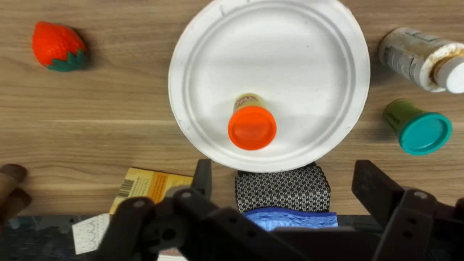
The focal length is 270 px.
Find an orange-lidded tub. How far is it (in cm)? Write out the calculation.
Location: (251, 123)
Edge pixels: (230, 139), (268, 110)
Size in the image = sqrt((268 - 230)**2 + (139 - 110)**2) = 48 px
Physical size ~ 4.9 cm
Distance from the camera = focal length * physical size / size in the image = 270 * 4.9 / 48 = 27.6 cm
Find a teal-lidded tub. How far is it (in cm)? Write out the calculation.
Location: (418, 127)
Edge pixels: (406, 152), (422, 110)
Size in the image = sqrt((422 - 406)**2 + (152 - 110)**2) = 45 px
Physical size ~ 4.7 cm
Distance from the camera = focal length * physical size / size in the image = 270 * 4.7 / 45 = 28.2 cm
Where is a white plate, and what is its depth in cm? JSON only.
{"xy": [270, 65], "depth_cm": 29.4}
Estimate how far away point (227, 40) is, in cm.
27.8
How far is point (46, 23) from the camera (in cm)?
25.3
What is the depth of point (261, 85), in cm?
30.6
